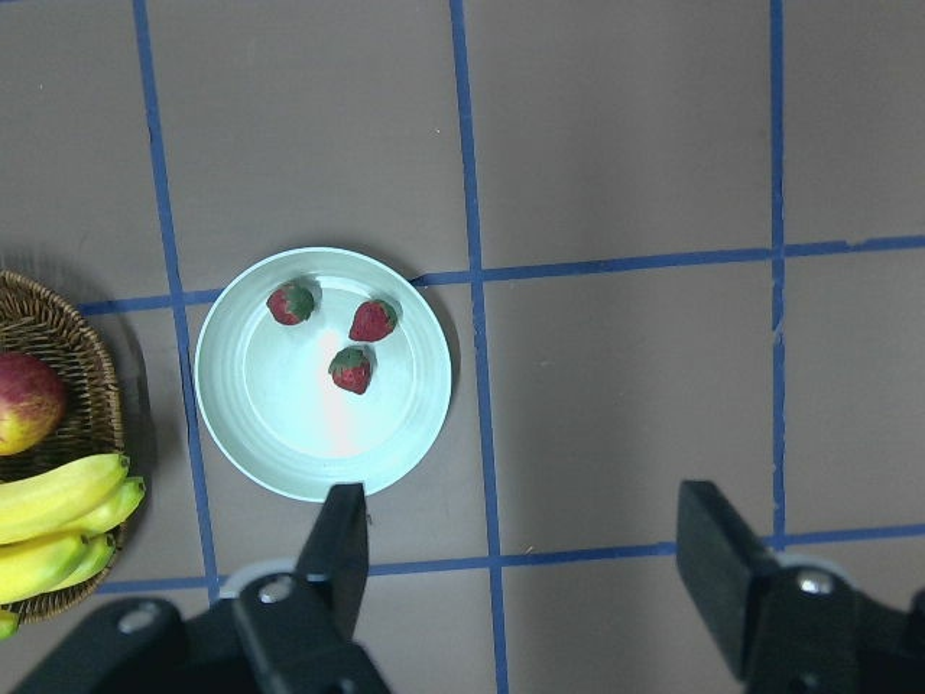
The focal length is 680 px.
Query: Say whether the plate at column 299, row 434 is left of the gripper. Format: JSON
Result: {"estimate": true}
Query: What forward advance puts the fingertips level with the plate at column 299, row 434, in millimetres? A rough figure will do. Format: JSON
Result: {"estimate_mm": 370}
